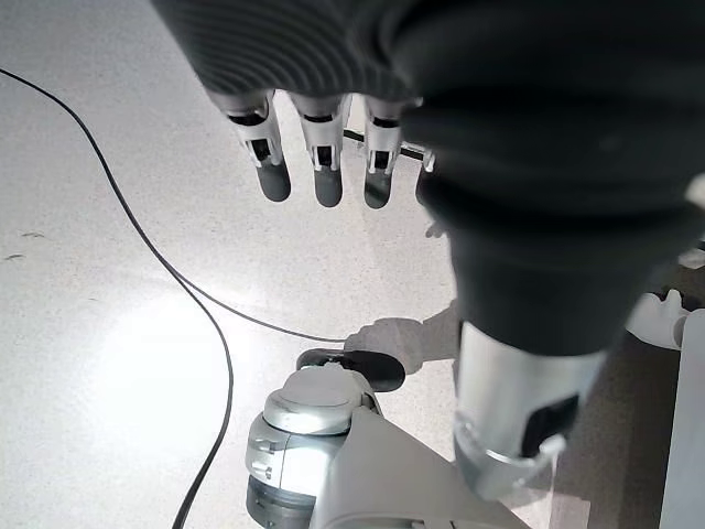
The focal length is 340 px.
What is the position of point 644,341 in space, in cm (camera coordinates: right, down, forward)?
(57.9, 9.7, 66.0)

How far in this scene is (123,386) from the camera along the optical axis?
0.615 meters

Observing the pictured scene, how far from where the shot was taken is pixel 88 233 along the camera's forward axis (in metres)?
0.637

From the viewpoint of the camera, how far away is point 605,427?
2.136 ft

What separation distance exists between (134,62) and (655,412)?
1.218 m

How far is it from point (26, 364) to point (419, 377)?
71.3 cm

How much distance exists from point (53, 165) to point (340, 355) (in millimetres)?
648

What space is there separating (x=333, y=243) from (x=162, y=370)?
0.389 metres

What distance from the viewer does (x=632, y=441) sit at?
2.128 ft

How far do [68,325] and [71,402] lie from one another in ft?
0.453

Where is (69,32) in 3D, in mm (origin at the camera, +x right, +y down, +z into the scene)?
(-545, -510, 673)

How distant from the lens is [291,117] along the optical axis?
675 millimetres

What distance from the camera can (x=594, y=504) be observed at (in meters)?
0.632

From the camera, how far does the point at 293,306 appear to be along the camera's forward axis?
2.071 feet

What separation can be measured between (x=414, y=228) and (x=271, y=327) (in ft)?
1.098

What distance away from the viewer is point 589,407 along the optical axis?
0.655m

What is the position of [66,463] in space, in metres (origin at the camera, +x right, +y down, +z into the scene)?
(-0.494, 0.305, 0.605)

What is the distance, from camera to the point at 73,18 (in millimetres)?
678
